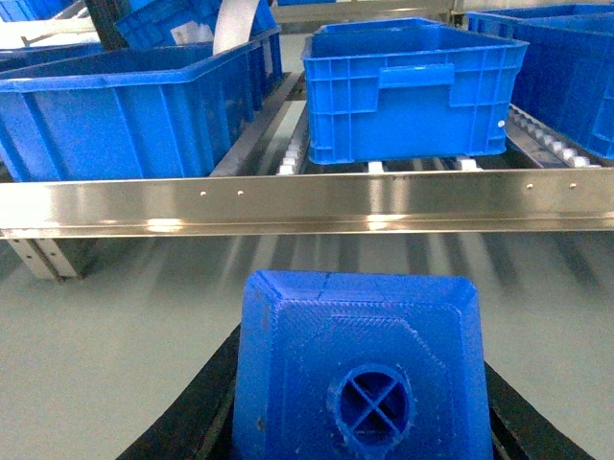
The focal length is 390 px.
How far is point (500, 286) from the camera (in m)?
0.87
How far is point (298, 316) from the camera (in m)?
0.06
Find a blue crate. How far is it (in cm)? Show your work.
Position in the image: (340, 350)
Edges: (238, 365), (483, 365)
Size in the image = 483 - 238 = 245 px
Real size ≈ 4.3 cm
Distance = focal length × real size / size in the image = 390 × 4.3 / 245 = 6.8 cm
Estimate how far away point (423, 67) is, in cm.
53.2
